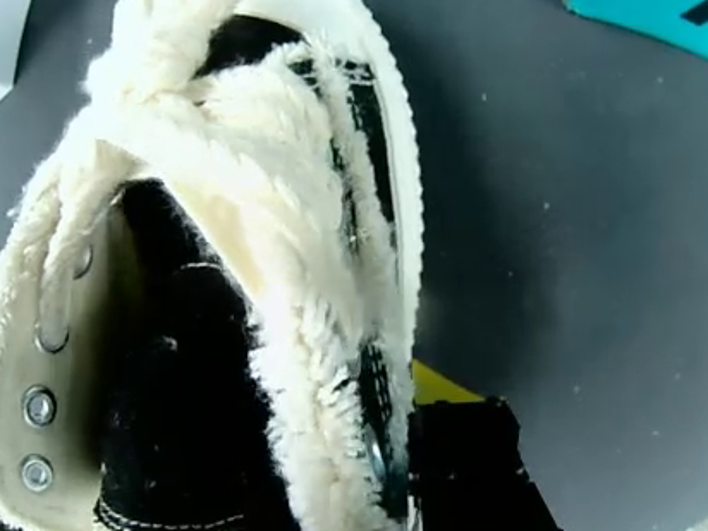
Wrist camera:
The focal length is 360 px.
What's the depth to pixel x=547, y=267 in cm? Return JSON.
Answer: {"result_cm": 12.4}
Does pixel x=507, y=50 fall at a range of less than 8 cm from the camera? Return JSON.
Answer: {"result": false}
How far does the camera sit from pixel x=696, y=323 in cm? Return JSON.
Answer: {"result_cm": 11.9}
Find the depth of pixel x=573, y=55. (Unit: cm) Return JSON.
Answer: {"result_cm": 10.8}
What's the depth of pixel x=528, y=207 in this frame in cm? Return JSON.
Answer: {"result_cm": 12.1}
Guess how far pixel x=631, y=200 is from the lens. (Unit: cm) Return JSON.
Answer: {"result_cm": 11.5}
